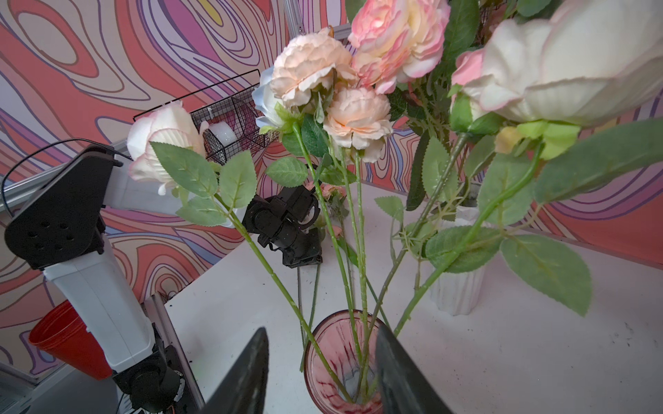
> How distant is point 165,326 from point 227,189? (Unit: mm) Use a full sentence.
Measured point to point, point 227,189 and point 165,326 are 564 mm apart.
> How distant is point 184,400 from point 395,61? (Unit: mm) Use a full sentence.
Measured point to point, point 395,61 and point 184,400 are 607 mm apart.
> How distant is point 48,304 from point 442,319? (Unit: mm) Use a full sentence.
Measured point to point, point 442,319 and point 48,304 are 865 mm apart.
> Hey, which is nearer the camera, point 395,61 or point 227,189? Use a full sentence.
Of the two, point 395,61 and point 227,189, the one nearest the camera is point 395,61.
